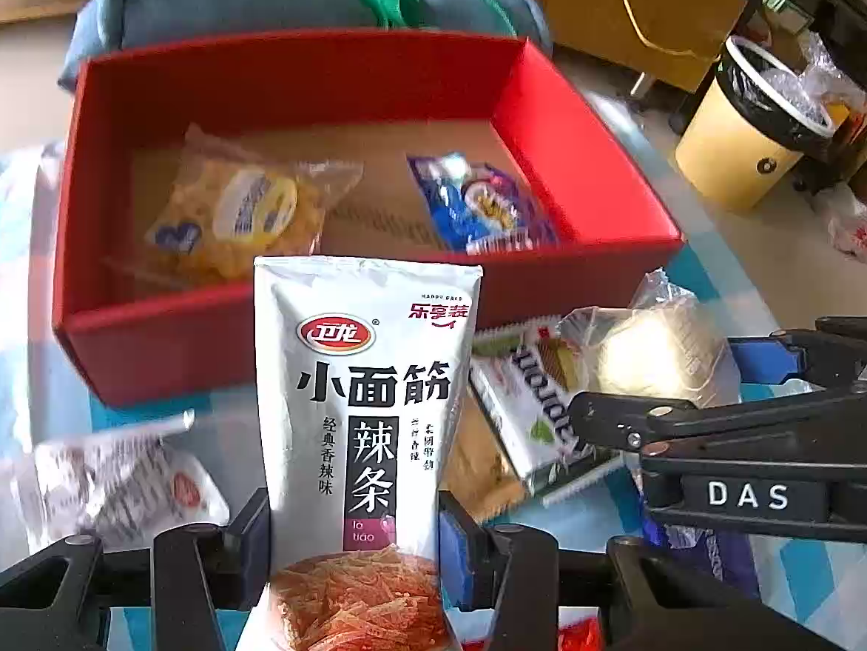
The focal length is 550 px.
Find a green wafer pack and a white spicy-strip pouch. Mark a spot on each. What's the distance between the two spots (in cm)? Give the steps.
Green wafer pack: at (538, 410), depth ≈ 23.9 cm
White spicy-strip pouch: at (364, 410), depth ≈ 14.1 cm
Difference across the image ≈ 7.9 cm
Depth difference = 23.9 - 14.1 = 9.8 cm
Straight-line distance = sqrt(difference across the image^2 + depth difference^2) = sqrt(7.9^2 + 9.8^2) = 12.6 cm
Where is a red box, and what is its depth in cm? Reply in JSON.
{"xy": [174, 343], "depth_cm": 19.6}
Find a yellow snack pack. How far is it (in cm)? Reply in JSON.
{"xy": [242, 218], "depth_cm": 24.1}
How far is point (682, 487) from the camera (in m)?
0.114
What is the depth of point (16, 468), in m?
0.210
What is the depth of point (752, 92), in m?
0.646
